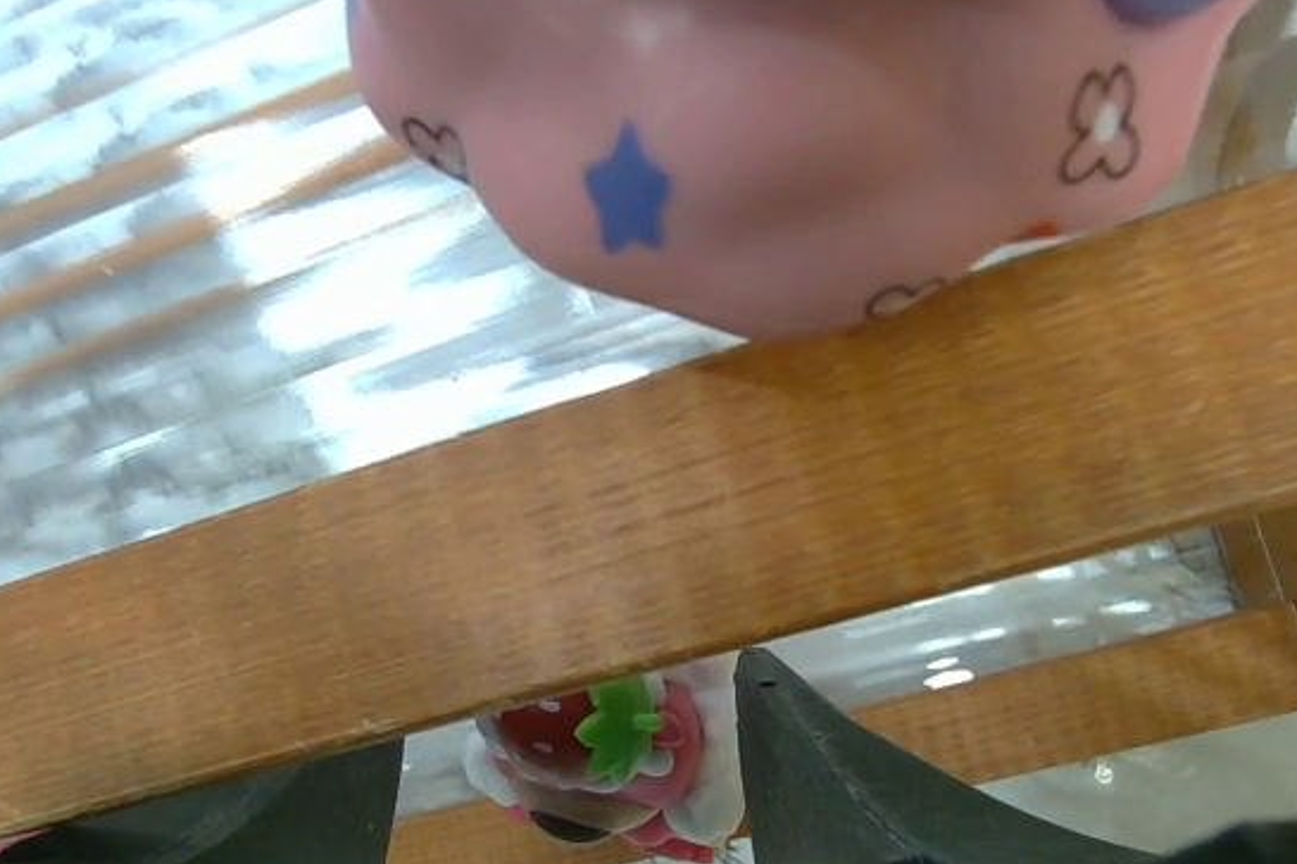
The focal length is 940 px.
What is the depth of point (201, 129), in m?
0.255
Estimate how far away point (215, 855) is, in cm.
7.7
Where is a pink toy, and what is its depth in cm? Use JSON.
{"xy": [746, 151], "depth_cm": 4.1}
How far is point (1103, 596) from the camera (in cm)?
20.0
